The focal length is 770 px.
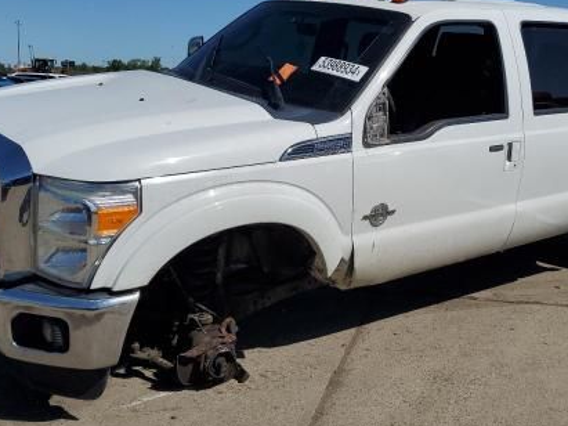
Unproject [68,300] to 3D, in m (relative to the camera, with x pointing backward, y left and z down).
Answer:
(-3.14, 0.85, 0.35)

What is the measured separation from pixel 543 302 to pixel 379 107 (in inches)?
89.4

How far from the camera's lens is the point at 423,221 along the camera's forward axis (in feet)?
13.8

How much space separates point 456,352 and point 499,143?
4.09ft

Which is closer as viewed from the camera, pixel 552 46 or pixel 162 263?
pixel 162 263

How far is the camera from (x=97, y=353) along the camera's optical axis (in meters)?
3.22

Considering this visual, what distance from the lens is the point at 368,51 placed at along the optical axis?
4152mm

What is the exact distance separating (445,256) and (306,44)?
1.47m

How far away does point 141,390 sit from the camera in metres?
3.92

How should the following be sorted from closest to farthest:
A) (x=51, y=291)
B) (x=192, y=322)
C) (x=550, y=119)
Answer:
(x=51, y=291), (x=192, y=322), (x=550, y=119)

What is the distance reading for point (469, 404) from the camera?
379cm

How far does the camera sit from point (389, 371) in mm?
4173

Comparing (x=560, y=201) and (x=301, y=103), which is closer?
(x=301, y=103)

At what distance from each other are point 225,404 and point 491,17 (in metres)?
2.75

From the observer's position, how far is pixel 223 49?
4787 millimetres

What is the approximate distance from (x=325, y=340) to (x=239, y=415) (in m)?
1.08

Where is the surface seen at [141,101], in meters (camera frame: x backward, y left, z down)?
(-3.92, 0.71, -0.56)

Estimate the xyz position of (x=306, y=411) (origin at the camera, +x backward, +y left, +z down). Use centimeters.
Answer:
(-372, -11, 95)

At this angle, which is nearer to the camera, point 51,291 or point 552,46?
point 51,291

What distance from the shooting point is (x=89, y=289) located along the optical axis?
10.4 ft

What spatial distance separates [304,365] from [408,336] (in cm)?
77

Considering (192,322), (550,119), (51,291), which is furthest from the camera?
(550,119)

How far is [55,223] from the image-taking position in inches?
123
